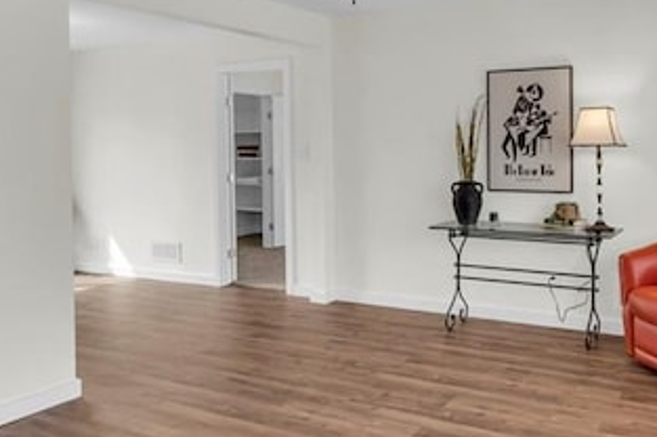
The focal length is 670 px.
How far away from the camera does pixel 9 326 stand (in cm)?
353

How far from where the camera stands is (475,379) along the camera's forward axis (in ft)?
12.3

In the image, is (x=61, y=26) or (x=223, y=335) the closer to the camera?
(x=61, y=26)

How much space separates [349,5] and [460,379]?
9.63 feet

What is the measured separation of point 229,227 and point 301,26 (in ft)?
7.10

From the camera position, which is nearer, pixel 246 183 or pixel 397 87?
pixel 397 87

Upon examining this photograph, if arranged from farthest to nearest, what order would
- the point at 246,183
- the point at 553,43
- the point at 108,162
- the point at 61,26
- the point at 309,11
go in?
the point at 246,183 → the point at 108,162 → the point at 309,11 → the point at 553,43 → the point at 61,26

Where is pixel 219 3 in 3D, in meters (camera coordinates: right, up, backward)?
(-0.72, 1.46, -4.55)

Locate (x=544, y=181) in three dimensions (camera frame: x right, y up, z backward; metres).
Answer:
(1.56, 0.26, -4.67)

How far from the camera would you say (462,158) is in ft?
15.8

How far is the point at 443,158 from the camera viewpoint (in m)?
5.12

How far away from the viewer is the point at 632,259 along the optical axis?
3.82 metres

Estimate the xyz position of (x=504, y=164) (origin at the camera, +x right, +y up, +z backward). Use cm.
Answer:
(131, 40, -483)

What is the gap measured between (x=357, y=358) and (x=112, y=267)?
394cm

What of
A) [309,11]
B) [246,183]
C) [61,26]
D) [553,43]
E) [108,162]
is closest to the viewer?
[61,26]

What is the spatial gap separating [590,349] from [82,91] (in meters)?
5.74

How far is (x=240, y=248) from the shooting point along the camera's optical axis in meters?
8.93

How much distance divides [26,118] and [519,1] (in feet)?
10.8

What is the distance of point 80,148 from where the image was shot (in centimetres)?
742

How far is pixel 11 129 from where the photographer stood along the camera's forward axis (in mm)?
3457

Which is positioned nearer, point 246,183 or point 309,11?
point 309,11

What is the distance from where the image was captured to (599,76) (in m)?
4.38

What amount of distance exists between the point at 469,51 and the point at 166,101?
322 centimetres
